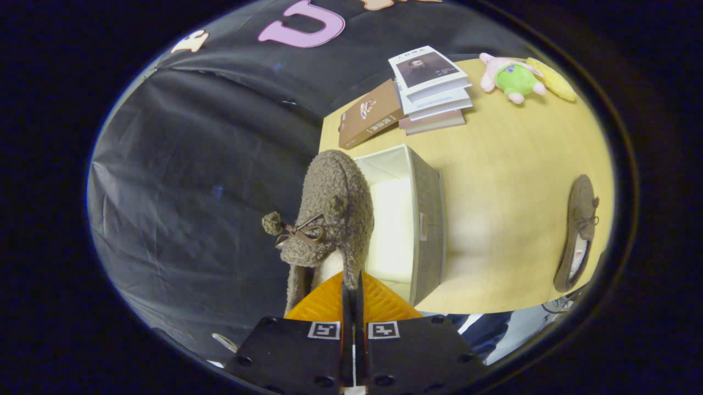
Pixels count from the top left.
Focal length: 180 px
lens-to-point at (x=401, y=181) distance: 16.9 inches
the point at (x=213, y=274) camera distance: 19.5 inches
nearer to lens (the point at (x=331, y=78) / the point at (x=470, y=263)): The point at (x=470, y=263)
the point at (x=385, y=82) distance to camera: 17.8 inches
